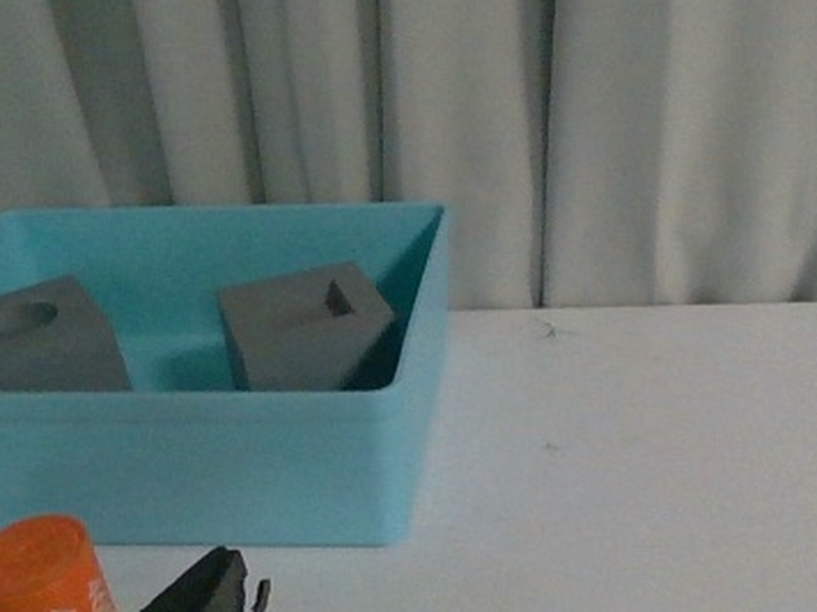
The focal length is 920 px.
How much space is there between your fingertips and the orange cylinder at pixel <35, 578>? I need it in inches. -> 13.0 inches
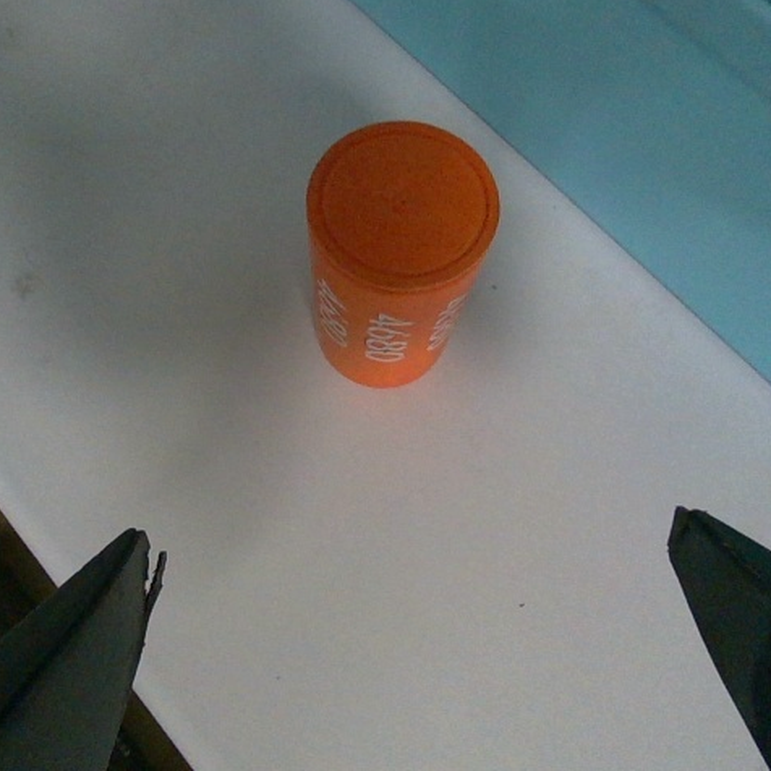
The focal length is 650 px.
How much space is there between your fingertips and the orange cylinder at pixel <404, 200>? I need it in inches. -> 3.6 inches
